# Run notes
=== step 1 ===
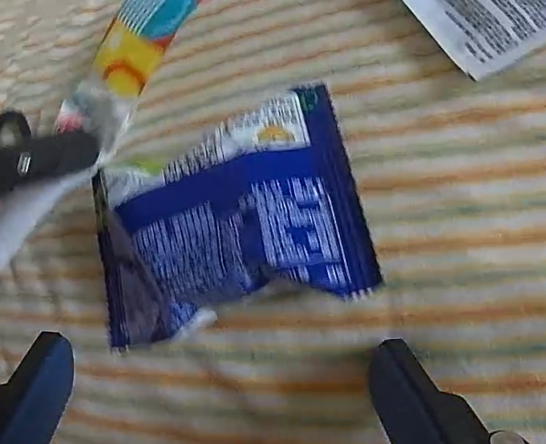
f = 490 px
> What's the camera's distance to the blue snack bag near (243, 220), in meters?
Close to 0.122 m.
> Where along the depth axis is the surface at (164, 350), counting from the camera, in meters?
0.148 m.
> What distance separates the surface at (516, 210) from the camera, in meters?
Somewhere near 0.114 m.
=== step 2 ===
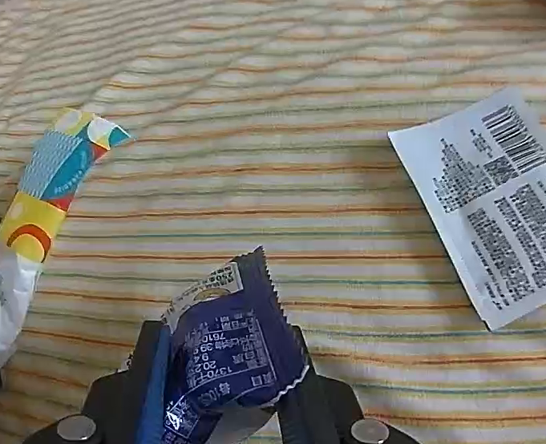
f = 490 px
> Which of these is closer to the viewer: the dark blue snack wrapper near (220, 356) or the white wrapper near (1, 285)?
The dark blue snack wrapper is closer to the camera.
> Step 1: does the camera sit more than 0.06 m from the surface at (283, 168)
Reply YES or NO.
YES.
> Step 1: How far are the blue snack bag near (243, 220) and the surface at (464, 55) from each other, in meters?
It's about 0.078 m.
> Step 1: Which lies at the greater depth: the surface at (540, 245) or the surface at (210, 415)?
The surface at (210, 415) lies farther out.
